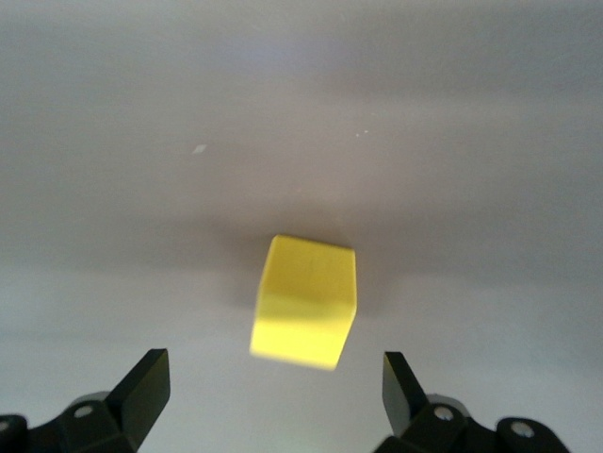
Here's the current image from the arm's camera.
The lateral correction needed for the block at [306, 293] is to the right.
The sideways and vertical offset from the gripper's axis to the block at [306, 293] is 0.013 m right and 0.024 m up.
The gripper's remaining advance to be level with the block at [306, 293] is 0.025 m.
